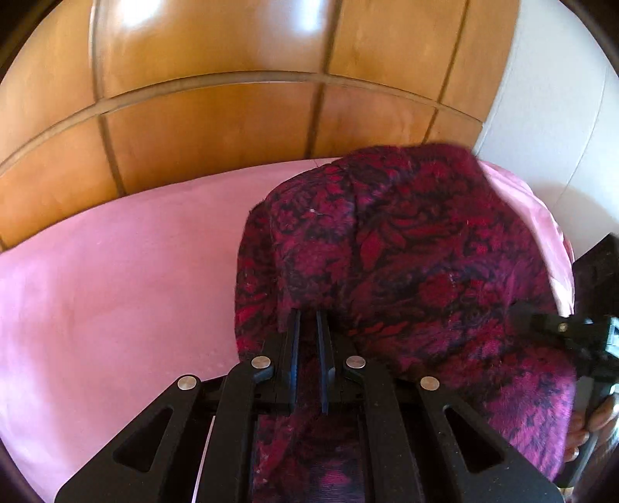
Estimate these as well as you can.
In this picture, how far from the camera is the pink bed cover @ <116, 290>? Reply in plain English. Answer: Relative to the camera, the pink bed cover @ <116, 290> sits at a depth of 6.8 in.
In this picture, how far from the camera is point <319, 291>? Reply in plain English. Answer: Relative to the camera, point <319, 291> sits at a depth of 4.9 in.
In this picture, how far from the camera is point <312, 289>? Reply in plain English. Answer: Relative to the camera, point <312, 289> sits at a depth of 4.9 in.
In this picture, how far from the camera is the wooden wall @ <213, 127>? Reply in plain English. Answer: Relative to the camera, the wooden wall @ <213, 127> sits at a depth of 12.3 in.
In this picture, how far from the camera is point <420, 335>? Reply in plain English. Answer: Relative to the camera, point <420, 335> sits at a depth of 3.9 in.
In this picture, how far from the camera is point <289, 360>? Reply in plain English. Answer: Relative to the camera, point <289, 360> sits at a depth of 3.3 in.
